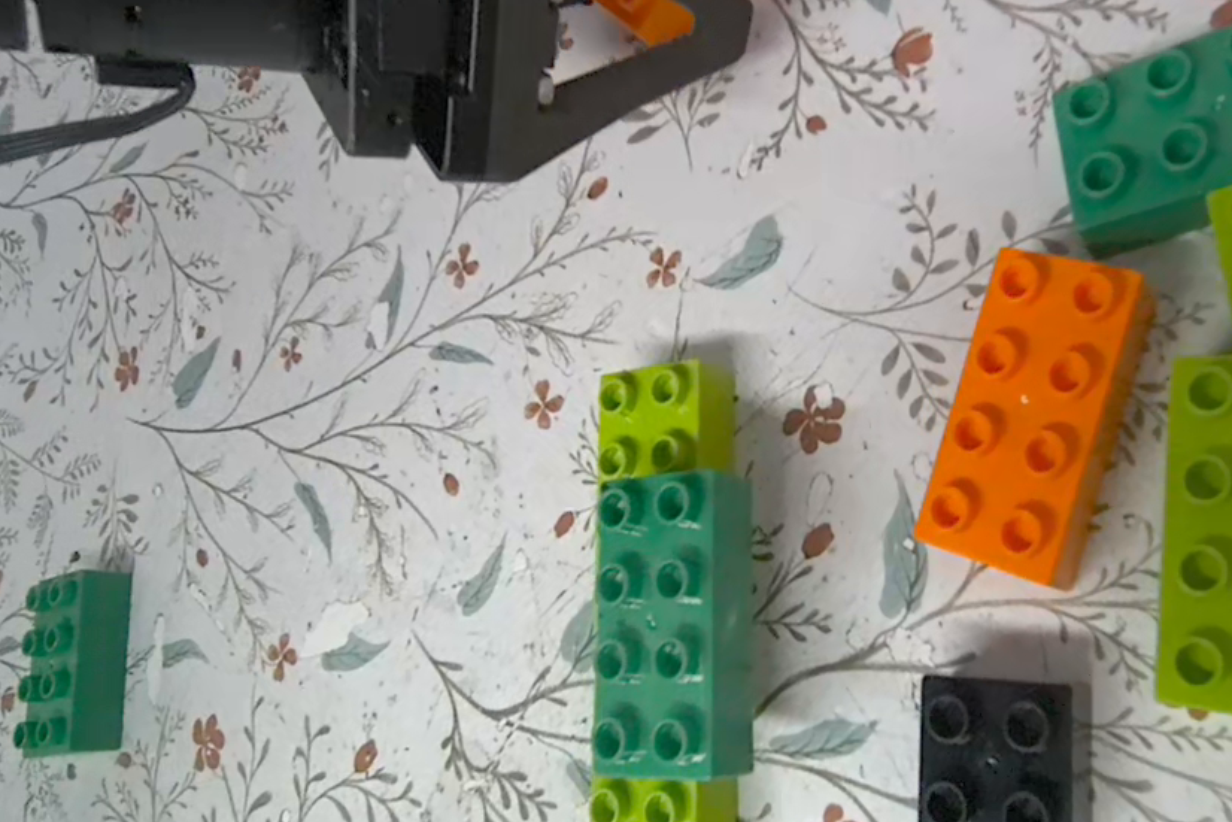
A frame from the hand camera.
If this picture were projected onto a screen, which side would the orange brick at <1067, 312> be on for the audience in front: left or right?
right

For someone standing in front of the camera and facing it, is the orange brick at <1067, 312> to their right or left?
left

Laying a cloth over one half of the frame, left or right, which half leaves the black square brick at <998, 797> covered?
right

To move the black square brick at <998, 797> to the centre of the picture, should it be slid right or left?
left

